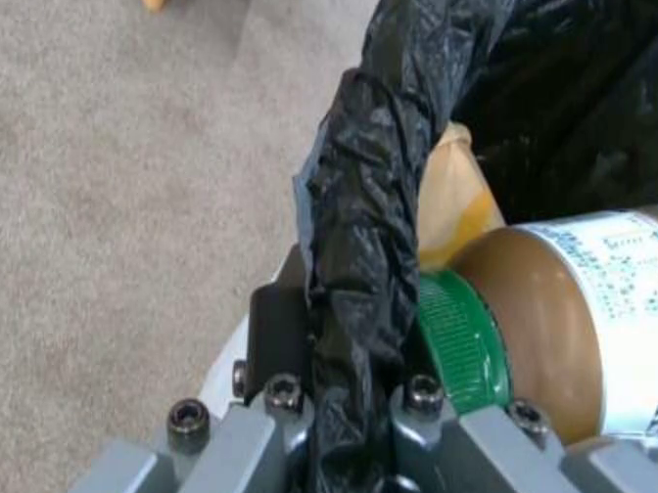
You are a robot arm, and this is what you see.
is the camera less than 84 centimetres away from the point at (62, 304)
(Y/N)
Y
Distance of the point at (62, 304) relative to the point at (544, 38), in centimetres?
around 45.6 centimetres
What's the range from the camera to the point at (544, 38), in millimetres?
around 179 millimetres
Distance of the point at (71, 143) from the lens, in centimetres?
around 53.8 centimetres
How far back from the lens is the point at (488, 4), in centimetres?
around 12.2 centimetres
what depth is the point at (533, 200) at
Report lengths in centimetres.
around 21.3 centimetres
